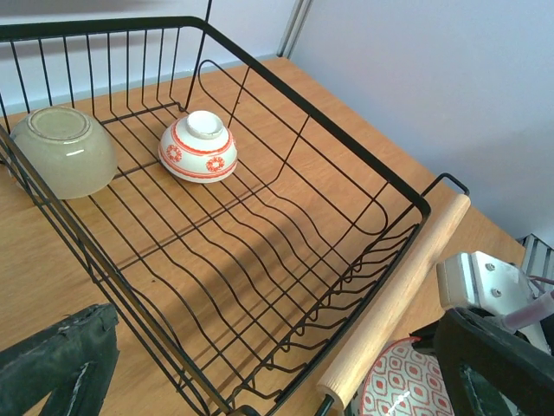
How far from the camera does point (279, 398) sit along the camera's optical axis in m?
0.213

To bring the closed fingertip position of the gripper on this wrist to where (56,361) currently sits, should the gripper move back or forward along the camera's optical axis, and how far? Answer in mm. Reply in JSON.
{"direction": "back", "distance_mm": 26}

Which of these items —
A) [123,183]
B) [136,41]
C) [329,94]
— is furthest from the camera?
[329,94]

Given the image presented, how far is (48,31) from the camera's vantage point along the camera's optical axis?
14.28 inches

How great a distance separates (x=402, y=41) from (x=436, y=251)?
600mm

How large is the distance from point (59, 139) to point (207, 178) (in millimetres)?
175

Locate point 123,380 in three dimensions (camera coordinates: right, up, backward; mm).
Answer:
(-139, -162, -310)

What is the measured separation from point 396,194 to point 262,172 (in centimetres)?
26.8

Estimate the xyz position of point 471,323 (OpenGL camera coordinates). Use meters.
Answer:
(0.047, -0.028, -0.079)

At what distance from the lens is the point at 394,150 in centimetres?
74.9

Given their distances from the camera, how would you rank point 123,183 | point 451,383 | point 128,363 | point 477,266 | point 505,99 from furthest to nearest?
point 505,99
point 123,183
point 128,363
point 477,266
point 451,383

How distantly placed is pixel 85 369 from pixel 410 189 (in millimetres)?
377

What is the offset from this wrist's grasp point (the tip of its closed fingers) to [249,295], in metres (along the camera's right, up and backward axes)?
(-0.030, -0.073, -0.310)

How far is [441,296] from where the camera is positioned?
0.811 feet

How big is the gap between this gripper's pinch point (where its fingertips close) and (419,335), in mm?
280

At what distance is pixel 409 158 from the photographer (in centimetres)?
75.4

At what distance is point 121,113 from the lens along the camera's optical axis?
52.4 cm

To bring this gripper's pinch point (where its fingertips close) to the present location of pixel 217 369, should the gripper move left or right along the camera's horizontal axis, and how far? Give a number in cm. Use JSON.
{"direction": "left", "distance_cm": 5.8}

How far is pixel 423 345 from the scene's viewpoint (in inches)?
12.29

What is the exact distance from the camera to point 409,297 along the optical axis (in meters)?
0.232

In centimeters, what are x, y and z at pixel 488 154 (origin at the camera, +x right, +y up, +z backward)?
(44.5, 10.5, -69.8)

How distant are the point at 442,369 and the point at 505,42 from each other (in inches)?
28.38

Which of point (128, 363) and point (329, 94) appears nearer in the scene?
point (128, 363)

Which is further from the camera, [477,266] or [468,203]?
[468,203]

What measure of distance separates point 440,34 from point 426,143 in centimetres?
22.2

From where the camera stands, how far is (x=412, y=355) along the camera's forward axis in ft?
1.119

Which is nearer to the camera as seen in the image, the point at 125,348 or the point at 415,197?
the point at 125,348
